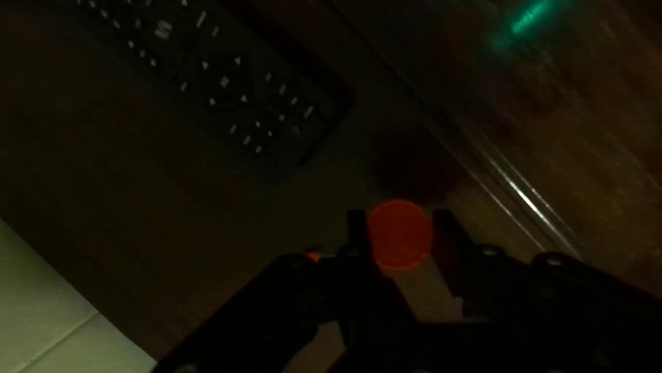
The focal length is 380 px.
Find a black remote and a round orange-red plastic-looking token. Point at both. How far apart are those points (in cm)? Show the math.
Black remote: at (270, 113), depth ≈ 17.6 cm
Round orange-red plastic-looking token: at (399, 220), depth ≈ 17.4 cm
Offset across the image ≈ 7.8 cm
Depth offset = 17.6 - 17.4 = 0.2 cm
Total distance = sqrt(offset across the image^2 + depth offset^2) = sqrt(7.8^2 + 0.2^2) = 7.8 cm
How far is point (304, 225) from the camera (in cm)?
22.6
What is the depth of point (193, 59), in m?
0.175
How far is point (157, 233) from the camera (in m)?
0.252
